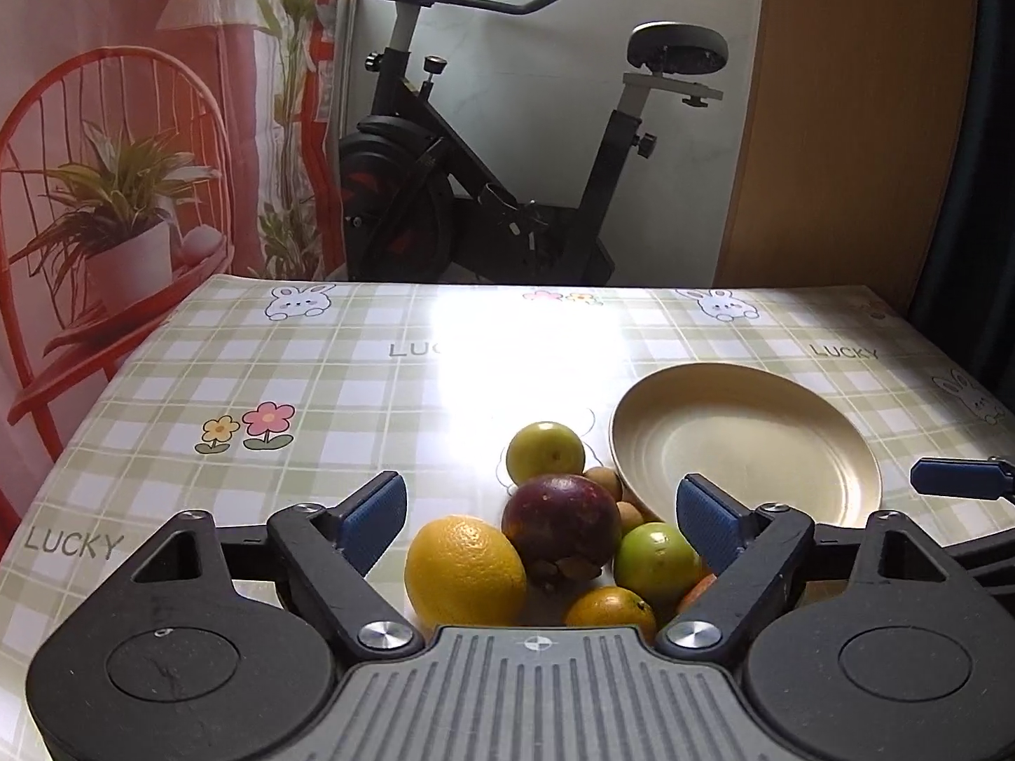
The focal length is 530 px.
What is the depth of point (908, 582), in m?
0.061
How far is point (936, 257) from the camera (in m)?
0.591
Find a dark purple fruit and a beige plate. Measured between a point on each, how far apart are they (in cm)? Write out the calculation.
Dark purple fruit: at (559, 520), depth ≈ 23.5 cm
Beige plate: at (746, 429), depth ≈ 37.6 cm
Difference in the image plane ≈ 15.0 cm
Depth difference = 37.6 - 23.5 = 14.1 cm
Distance = √(difference in the image plane² + depth difference²) = √(15.0² + 14.1²) = 20.6 cm
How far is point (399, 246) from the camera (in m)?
1.307
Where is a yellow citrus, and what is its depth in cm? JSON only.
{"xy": [466, 574], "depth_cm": 21.1}
